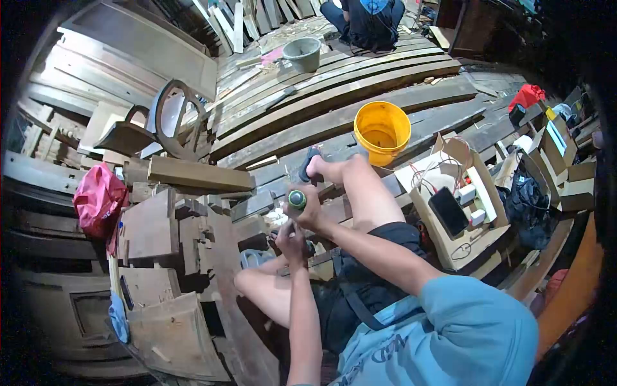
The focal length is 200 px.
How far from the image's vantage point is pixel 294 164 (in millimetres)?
1222

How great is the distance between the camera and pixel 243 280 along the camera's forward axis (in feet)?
1.908

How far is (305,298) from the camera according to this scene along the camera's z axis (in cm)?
43.4

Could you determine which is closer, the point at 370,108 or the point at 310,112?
the point at 370,108

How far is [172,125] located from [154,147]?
0.704 ft

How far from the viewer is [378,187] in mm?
516

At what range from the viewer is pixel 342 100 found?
120.7 centimetres

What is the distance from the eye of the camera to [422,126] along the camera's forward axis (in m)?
1.077

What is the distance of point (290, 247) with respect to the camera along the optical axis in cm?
47.5

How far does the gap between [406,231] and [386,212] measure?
7.3cm

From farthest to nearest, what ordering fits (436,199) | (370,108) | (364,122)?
(364,122)
(370,108)
(436,199)

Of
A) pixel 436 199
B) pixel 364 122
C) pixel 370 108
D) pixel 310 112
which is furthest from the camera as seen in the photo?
pixel 310 112

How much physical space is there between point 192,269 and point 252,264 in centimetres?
31.3

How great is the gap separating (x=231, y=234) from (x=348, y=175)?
0.636 m

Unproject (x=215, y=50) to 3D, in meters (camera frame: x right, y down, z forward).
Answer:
(-1.125, -1.824, 1.765)

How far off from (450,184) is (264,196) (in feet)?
3.284

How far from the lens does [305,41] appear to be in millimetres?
1099

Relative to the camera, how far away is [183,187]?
98.4 centimetres

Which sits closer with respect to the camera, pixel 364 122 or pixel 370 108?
pixel 370 108

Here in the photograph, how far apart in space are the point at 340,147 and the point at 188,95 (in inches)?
48.78

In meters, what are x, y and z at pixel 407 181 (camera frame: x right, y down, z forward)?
(0.331, -0.053, 0.582)

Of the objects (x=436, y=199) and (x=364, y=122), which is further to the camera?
(x=364, y=122)

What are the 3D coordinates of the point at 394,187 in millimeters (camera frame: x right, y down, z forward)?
(283, -32, 588)
